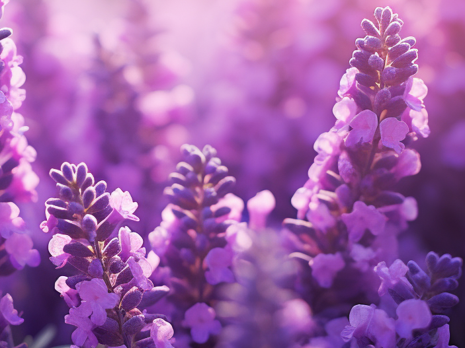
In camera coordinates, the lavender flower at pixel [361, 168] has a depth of 5.1 inches.
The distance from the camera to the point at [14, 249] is 5.2 inches.
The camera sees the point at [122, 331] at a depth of 4.7 inches.
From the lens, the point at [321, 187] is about 5.3 inches away.
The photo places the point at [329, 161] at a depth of 5.1 inches.
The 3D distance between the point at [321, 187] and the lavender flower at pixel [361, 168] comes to 0.3 inches.
